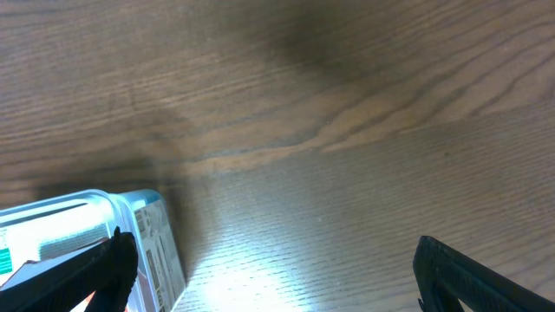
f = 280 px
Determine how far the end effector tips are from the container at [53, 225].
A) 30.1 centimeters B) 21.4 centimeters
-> B) 21.4 centimeters
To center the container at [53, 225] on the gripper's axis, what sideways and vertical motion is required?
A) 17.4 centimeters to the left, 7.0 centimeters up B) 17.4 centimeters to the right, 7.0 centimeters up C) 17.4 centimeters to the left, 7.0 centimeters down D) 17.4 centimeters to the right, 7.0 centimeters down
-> C) 17.4 centimeters to the left, 7.0 centimeters down
